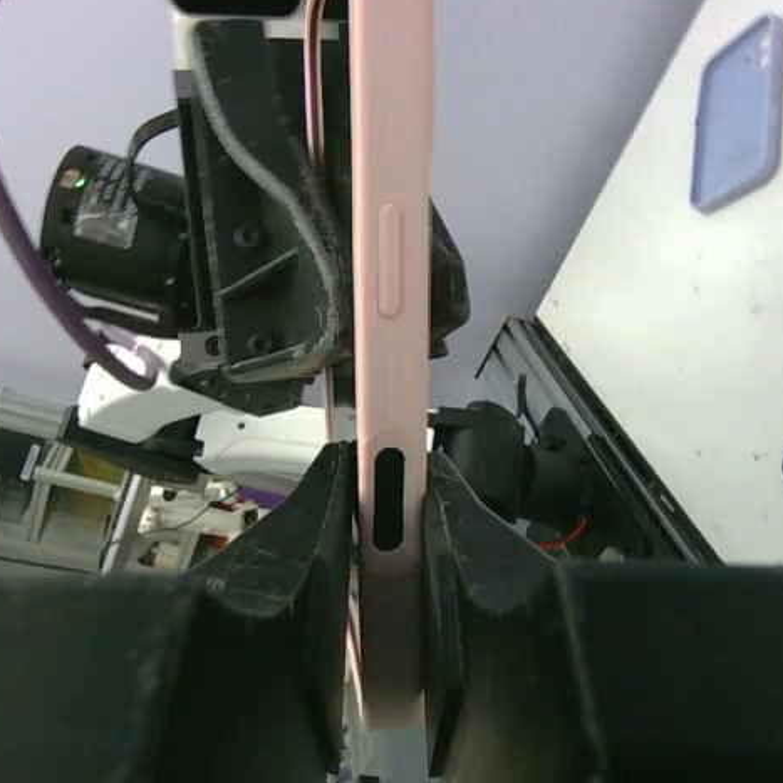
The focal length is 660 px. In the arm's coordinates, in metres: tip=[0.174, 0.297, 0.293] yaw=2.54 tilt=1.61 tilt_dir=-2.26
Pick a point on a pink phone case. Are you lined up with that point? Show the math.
Pink phone case: at (393, 54)
Where the gripper would land, going straight down: right of the image
Offset right in the image ~ 0.077 m, after correcting for the viewing angle (in raw pixels, the point is left of the landing spot)
Offset up in the image ~ 0.012 m
Image right, in the arm's axes = (cos(yaw), sin(yaw)) = (cos(2.54), sin(2.54)) = (-0.824, 0.566)
Image up, in the arm's axes = (-sin(yaw), cos(yaw)) = (-0.566, -0.824)
Move = offset right * image right + offset up * image up = 0.077 * (-0.824, 0.566) + 0.012 * (-0.566, -0.824) = (-0.070, 0.034) m
New position = tip + move = (0.174, 0.297) + (-0.070, 0.034) = (0.104, 0.331) m
Length of the move = sqrt((-0.070)**2 + 0.034**2) = 0.078 m
Lined up (within 0.02 m)? 0.078 >= 0.02, so no
